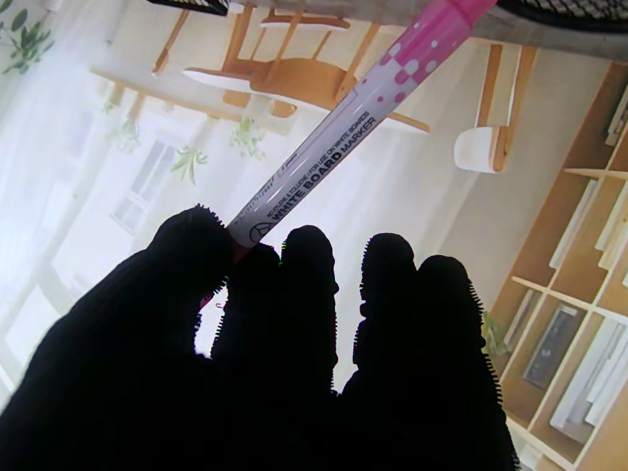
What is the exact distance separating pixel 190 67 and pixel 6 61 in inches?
22.80

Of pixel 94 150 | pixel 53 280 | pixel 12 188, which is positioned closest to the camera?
pixel 53 280

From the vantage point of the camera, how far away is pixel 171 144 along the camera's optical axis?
56.3 centimetres

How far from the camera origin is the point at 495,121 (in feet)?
1.22

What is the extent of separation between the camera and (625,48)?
0.32 metres

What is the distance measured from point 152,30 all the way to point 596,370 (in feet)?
2.57

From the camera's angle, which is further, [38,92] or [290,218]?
[38,92]

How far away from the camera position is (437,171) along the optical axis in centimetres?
38.3

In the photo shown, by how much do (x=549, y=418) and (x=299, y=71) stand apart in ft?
1.52

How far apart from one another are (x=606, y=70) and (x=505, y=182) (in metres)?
0.14

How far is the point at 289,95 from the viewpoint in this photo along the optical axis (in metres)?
0.47

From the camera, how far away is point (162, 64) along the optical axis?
616mm

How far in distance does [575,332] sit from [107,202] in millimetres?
669

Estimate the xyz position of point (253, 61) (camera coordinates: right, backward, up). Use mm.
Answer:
(-89, -520, 254)

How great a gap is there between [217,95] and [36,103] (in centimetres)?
49.2

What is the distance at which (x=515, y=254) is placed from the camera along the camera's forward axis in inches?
13.40

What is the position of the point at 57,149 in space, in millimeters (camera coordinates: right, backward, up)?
(-514, -694, 172)

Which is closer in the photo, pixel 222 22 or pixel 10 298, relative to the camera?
pixel 222 22

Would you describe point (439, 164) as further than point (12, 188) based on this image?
No

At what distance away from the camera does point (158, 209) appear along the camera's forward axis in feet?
1.75

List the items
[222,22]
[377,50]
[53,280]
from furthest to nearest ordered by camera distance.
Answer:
[53,280], [222,22], [377,50]

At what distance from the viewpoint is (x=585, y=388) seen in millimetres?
307

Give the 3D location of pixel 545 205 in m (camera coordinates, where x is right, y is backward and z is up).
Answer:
(0.214, -0.339, 0.028)
